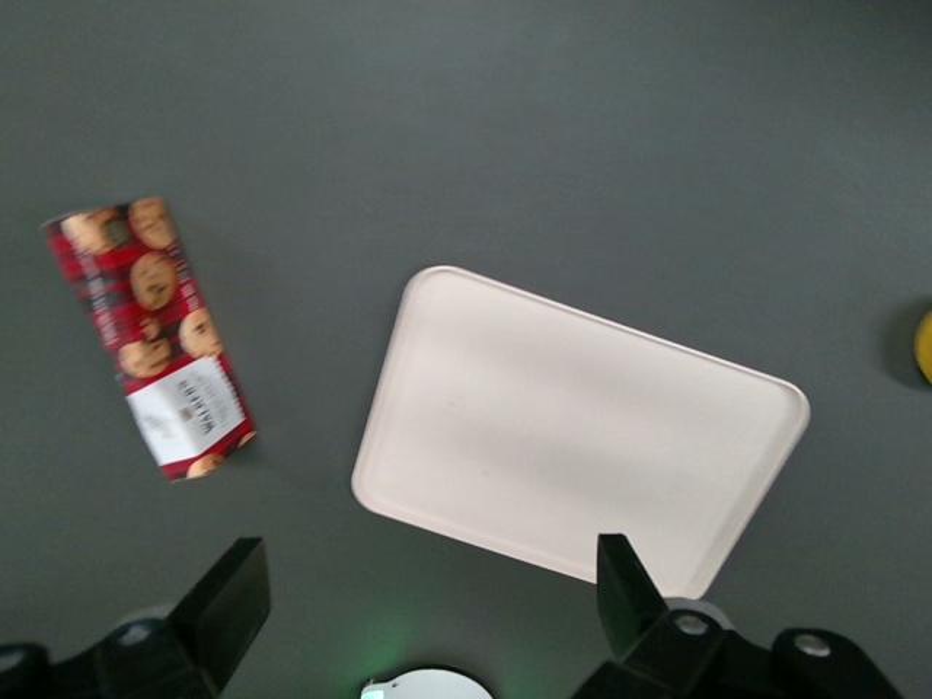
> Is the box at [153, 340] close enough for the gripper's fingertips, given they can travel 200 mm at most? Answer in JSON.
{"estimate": false}
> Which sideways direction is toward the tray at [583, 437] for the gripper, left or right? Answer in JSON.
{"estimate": "right"}
